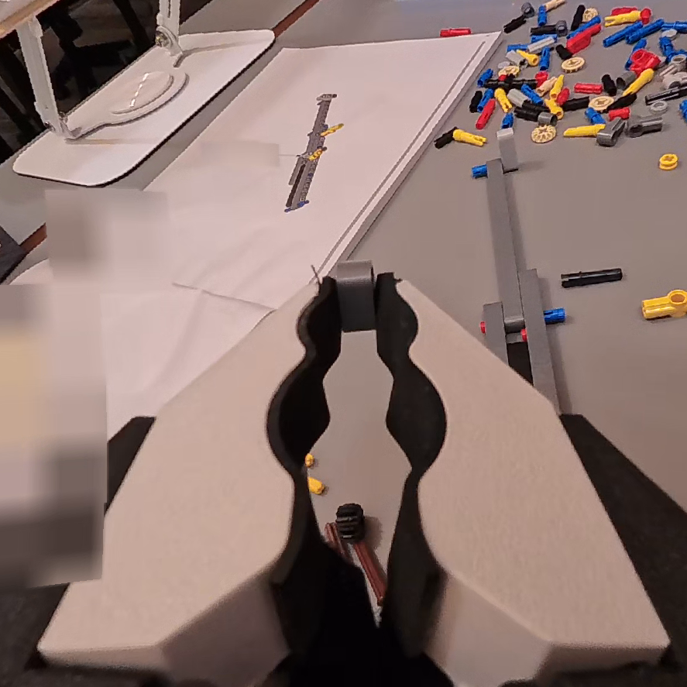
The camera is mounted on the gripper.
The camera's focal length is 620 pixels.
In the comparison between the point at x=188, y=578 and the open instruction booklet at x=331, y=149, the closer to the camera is the point at x=188, y=578.
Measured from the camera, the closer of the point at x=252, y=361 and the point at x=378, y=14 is the point at x=252, y=361.
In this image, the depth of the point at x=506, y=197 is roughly 305 mm.
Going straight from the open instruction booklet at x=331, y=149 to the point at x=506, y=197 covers 137 mm.
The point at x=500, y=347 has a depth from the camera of 245 mm.
